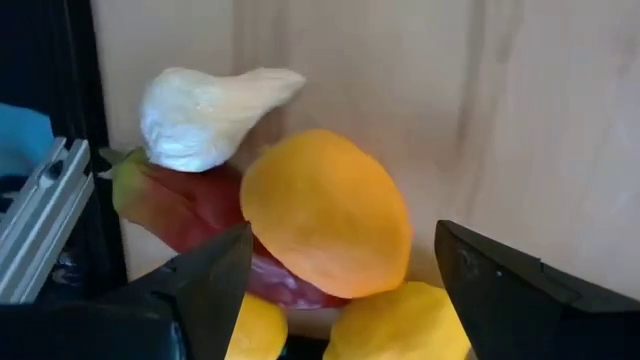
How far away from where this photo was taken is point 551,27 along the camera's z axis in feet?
0.412

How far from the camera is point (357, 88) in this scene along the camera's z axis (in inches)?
5.63

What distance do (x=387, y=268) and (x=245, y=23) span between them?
118mm

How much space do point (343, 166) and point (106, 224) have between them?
5.49 inches

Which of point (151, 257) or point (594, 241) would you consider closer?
point (594, 241)

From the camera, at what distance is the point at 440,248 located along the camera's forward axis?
100mm

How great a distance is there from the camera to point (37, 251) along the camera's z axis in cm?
14.8

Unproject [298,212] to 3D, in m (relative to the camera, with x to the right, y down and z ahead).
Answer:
(-0.008, 0.012, 0.113)

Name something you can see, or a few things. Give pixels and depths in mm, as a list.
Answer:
- red chili (191, 214): 135 mm
- orange citrus (329, 214): 114 mm
- garlic bulb (205, 115): 121 mm

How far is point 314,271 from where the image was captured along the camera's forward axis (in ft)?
0.383

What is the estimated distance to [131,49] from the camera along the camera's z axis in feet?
0.503

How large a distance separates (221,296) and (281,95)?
3.50 inches

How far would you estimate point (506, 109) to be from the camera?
5.39 inches

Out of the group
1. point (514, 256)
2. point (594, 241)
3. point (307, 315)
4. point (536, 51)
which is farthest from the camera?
point (307, 315)

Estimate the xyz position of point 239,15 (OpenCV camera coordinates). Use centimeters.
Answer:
(-3.5, -7.1, 14.1)

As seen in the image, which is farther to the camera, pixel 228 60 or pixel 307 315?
pixel 307 315

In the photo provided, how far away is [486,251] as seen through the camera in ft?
0.253

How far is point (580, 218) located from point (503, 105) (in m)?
0.065
